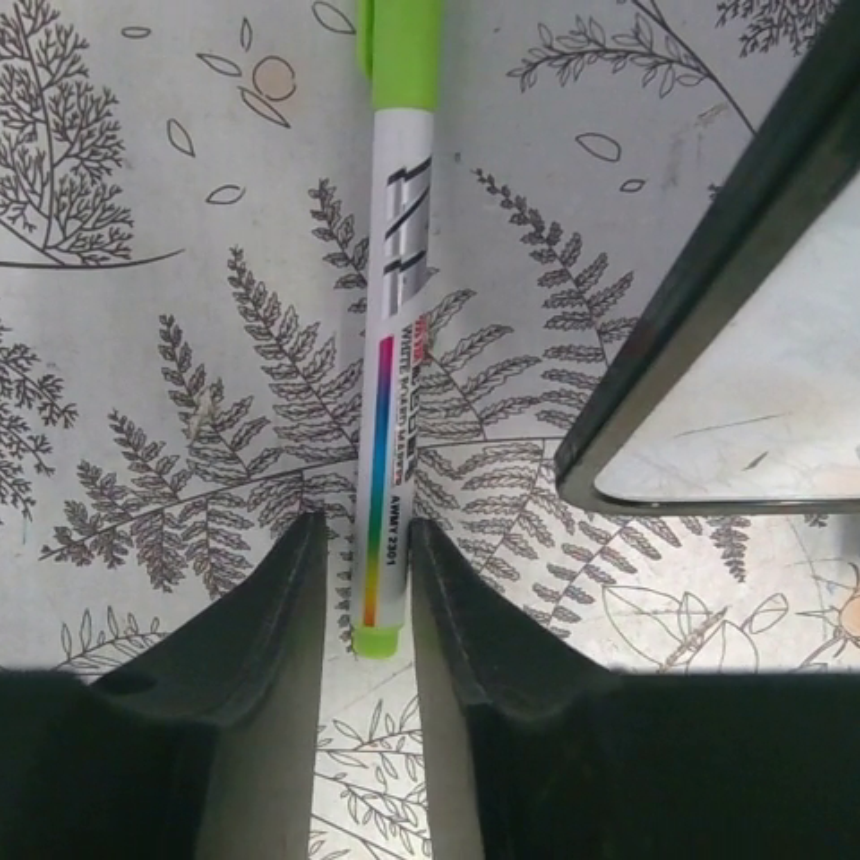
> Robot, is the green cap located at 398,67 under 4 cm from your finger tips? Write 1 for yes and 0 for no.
0
